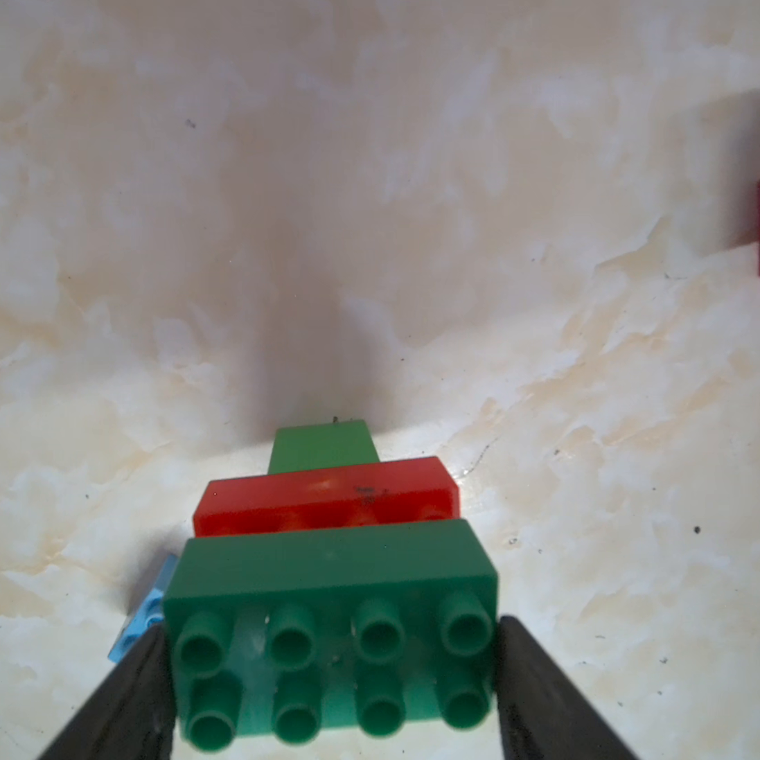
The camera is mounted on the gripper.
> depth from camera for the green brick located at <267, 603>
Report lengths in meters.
around 0.083 m
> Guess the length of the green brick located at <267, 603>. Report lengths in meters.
around 0.056 m
